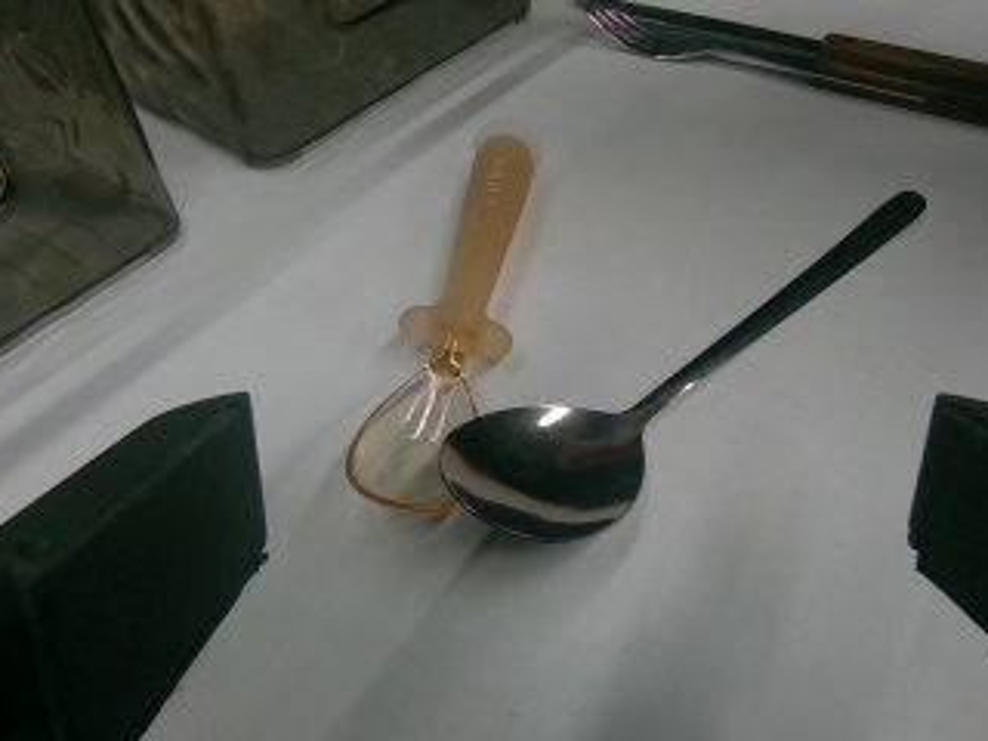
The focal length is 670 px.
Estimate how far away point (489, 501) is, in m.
0.12
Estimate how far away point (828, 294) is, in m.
0.19
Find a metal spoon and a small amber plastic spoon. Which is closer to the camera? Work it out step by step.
Metal spoon: pixel (541, 464), depth ≈ 12.6 cm
Small amber plastic spoon: pixel (427, 409), depth ≈ 15.7 cm
Comparison: 12.6 < 15.7
Closer: metal spoon
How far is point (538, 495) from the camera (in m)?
0.12
